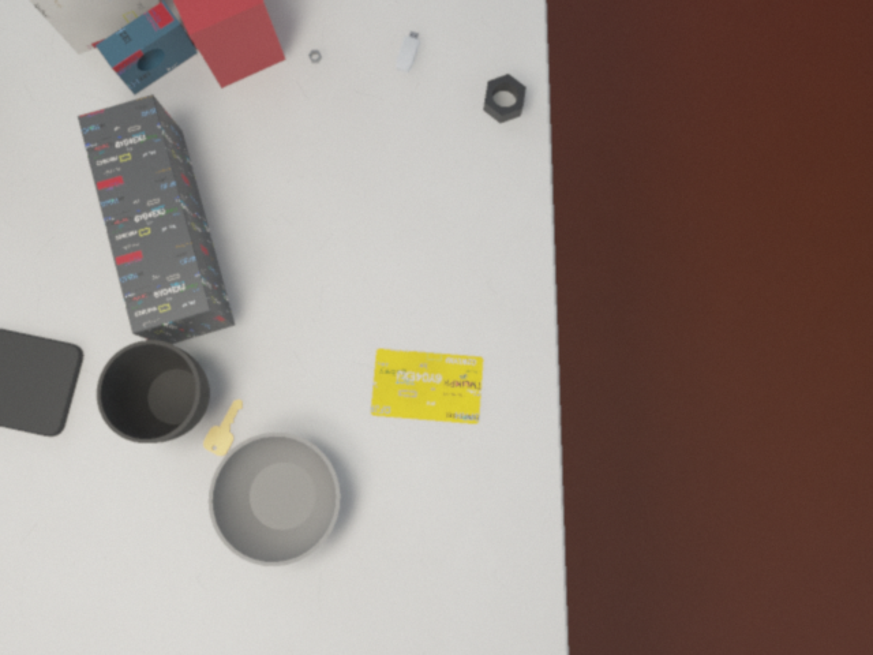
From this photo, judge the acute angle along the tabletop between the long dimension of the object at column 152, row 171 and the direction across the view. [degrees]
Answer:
73
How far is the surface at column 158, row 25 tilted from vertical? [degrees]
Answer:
90
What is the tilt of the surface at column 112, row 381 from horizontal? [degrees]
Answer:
87
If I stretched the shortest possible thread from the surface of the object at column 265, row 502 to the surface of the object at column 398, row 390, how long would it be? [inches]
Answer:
2.0
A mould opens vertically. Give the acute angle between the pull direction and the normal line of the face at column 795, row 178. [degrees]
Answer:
0
